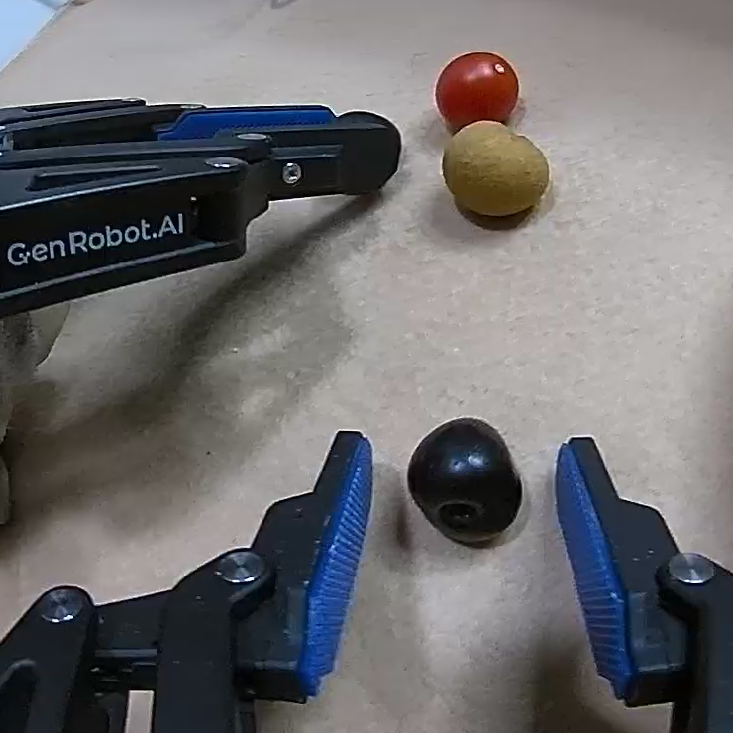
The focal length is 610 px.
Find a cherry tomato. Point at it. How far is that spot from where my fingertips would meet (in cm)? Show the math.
Where the fingertips would meet: pixel (460, 466), depth ≈ 12.9 cm
Cherry tomato: pixel (478, 85), depth ≈ 17.0 cm
Forward = object depth − fingertip depth = 17.0 − 12.9 = 4.1 cm
Right of the fingertips ≈ 0.6 cm
Down from the fingertips ≈ -9.8 cm
Total distance = √(forward² + right² + down²) = √(4.1² + 0.6² + (-9.8)²) = 10.6 cm
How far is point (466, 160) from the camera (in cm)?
15.2
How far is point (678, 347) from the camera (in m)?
0.135
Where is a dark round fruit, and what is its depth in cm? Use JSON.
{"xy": [462, 466], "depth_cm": 10.9}
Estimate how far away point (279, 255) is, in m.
0.171
